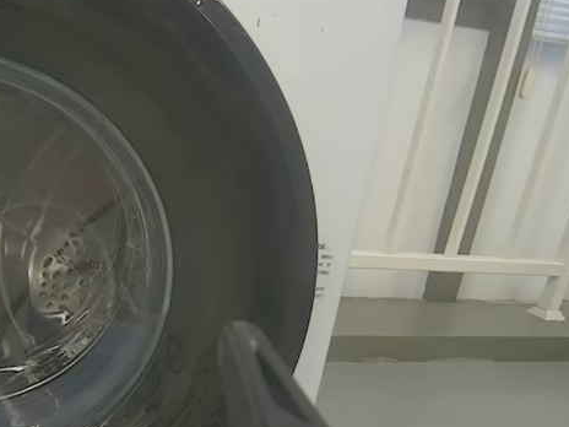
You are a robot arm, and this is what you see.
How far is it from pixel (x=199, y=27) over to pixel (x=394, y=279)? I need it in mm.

1508 millimetres

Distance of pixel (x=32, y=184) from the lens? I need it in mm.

389 millimetres

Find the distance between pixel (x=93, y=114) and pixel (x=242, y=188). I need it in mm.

106 millimetres

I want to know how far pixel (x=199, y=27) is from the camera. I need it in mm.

348 millimetres

